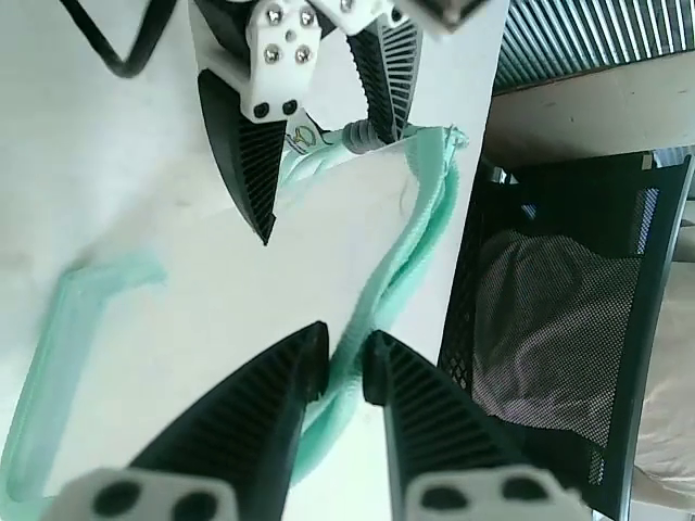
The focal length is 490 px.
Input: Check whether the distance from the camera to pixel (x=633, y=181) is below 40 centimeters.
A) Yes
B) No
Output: B)
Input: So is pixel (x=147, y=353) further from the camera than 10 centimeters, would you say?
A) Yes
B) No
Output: A)
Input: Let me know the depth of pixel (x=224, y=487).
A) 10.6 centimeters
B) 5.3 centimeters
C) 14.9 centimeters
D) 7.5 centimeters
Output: D)
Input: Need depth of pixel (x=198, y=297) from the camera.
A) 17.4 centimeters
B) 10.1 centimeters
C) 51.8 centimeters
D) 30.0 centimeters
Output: D)
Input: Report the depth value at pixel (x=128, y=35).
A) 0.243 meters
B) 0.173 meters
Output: A)
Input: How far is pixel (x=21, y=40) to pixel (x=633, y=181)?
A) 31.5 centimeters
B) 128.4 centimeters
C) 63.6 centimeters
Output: C)
